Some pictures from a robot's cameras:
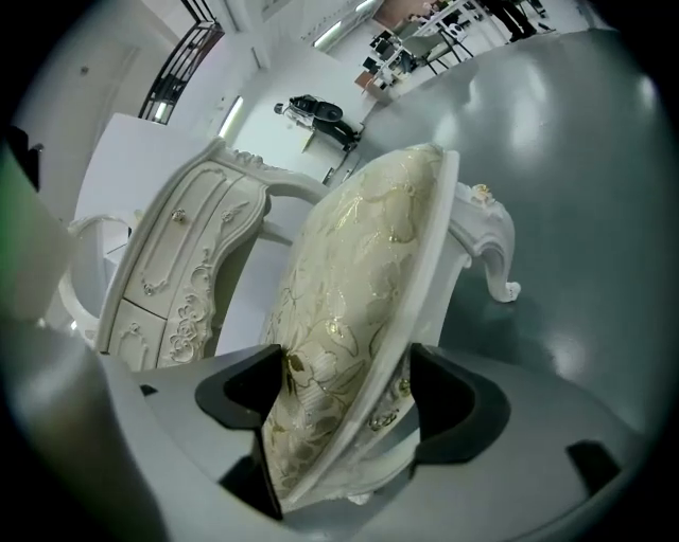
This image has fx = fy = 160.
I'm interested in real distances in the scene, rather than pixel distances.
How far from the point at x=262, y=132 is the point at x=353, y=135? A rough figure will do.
approximately 6 ft

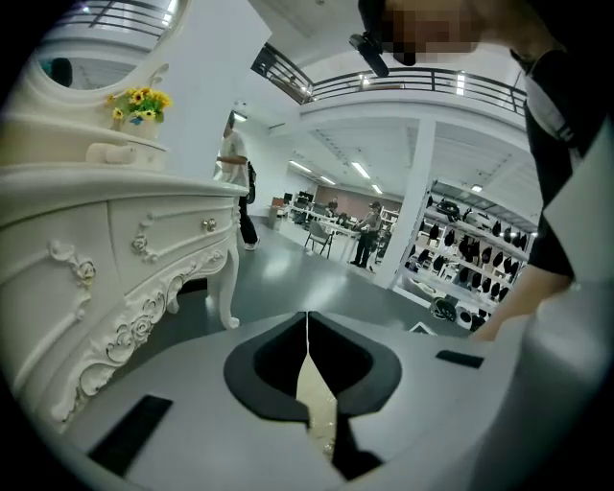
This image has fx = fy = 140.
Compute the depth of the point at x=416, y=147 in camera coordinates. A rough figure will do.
approximately 5 ft

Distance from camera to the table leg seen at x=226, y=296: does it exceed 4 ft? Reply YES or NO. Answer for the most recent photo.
NO

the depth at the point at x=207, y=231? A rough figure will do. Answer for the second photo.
approximately 1 ft

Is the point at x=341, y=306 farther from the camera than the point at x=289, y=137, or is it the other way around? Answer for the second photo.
the point at x=289, y=137

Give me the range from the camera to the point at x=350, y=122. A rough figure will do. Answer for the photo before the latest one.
approximately 8 ft

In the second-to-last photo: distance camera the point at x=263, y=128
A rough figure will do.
approximately 8 ft

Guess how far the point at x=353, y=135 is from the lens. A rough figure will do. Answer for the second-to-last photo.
approximately 8 ft

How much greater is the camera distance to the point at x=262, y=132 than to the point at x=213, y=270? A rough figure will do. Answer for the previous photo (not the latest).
approximately 7 ft

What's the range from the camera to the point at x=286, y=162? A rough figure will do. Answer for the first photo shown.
approximately 9 ft

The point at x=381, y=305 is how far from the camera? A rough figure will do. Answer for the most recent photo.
approximately 4 ft

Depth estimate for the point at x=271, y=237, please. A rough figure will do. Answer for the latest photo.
approximately 9 ft

